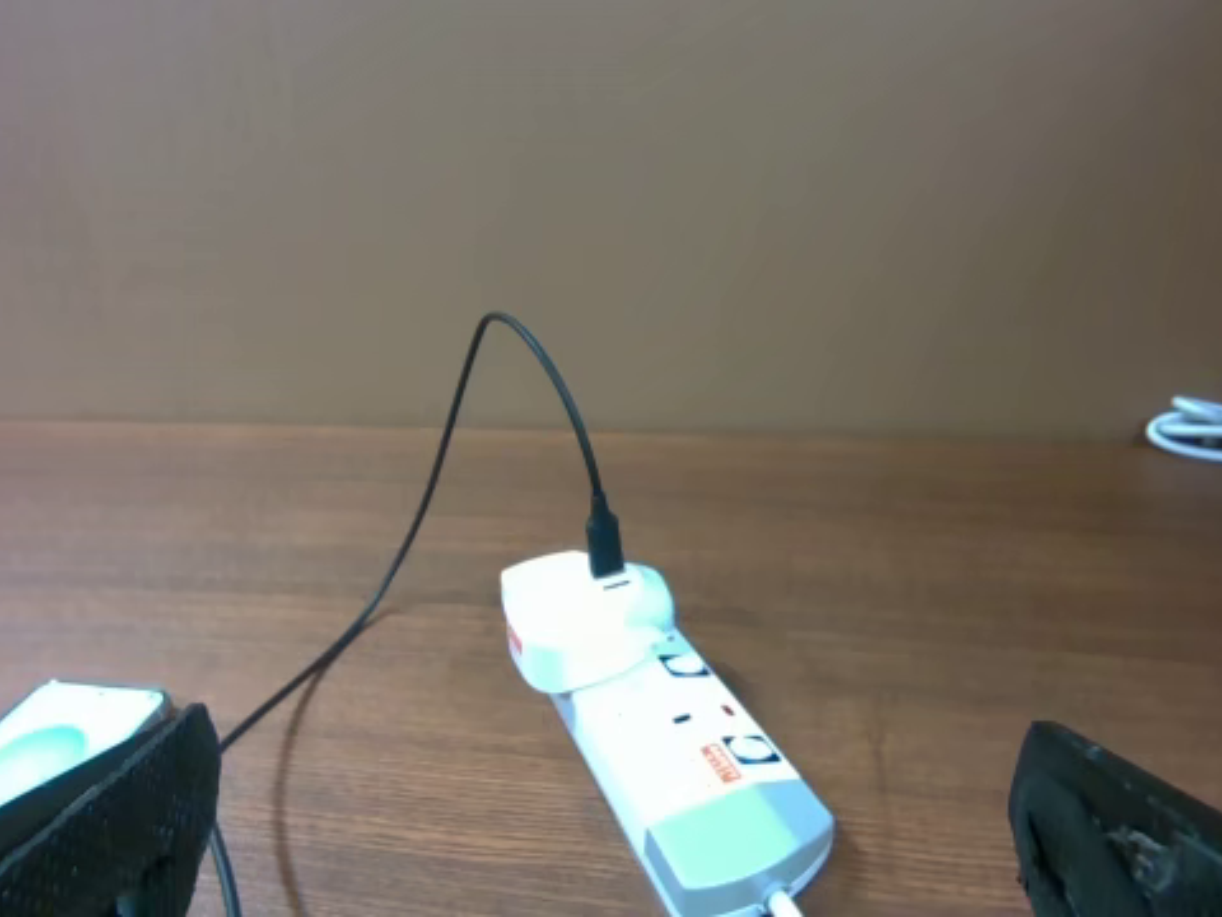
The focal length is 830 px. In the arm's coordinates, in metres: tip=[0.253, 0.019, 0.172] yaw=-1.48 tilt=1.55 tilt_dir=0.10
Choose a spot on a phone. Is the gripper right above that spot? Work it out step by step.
Phone: at (72, 722)
Going straight down, the gripper lands: below the image
Gap right in the image ≈ -0.244 m
Gap up in the image ≈ 0.200 m
Image right, in the arm's axes = (cos(yaw), sin(yaw)) = (cos(-1.48), sin(-1.48)) = (0.091, -0.996)
Image up, in the arm's axes = (-sin(yaw), cos(yaw)) = (0.996, 0.091)
Move = gap right · image right + gap up · image up = -0.244 · (0.091, -0.996) + 0.200 · (0.996, 0.091) = (0.177, 0.261) m
Target = tip + move = (0.253, 0.019) + (0.177, 0.261) = (0.430, 0.280) m
Distance to move = √(0.177² + 0.261²) = 0.315 m
Lined up (within 0.02 m)? 0.315 ≥ 0.02, so no
